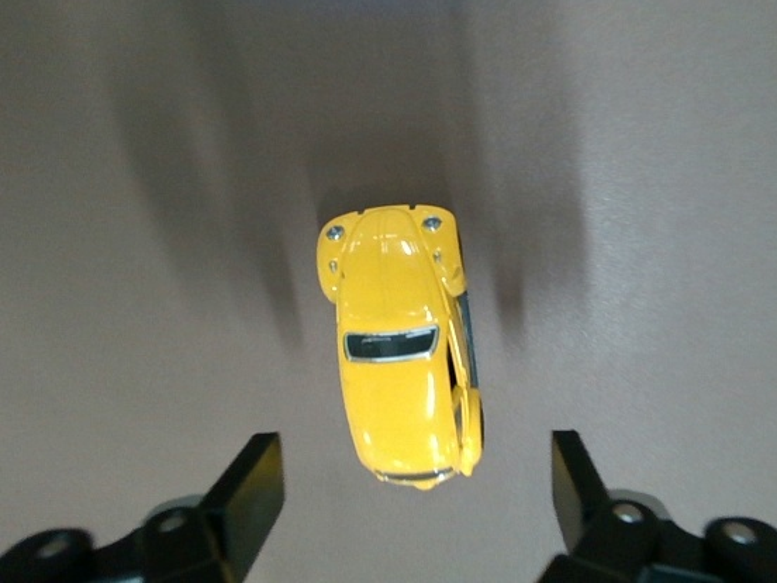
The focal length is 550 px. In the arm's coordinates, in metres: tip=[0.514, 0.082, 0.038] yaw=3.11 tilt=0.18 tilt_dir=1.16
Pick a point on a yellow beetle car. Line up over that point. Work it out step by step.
Yellow beetle car: at (403, 356)
Where the gripper would land: (418, 445)
Gap right in the image ≈ -0.003 m
Gap up in the image ≈ 0.030 m
Image right, in the arm's axes = (cos(yaw), sin(yaw)) = (cos(3.11), sin(3.11)) = (-1.000, 0.032)
Image up, in the arm's axes = (-sin(yaw), cos(yaw)) = (-0.032, -1.000)
Move = gap right * image right + gap up * image up = -0.003 * (-1.000, 0.032) + 0.030 * (-0.032, -1.000) = (0.002, -0.030) m
Target = tip + move = (0.514, 0.082) + (0.002, -0.030) = (0.516, 0.052) m
Length of the move = sqrt(0.002^2 + (-0.030)^2) = 0.030 m
Already lined up (within 0.02 m)? 0.030 >= 0.02, so no
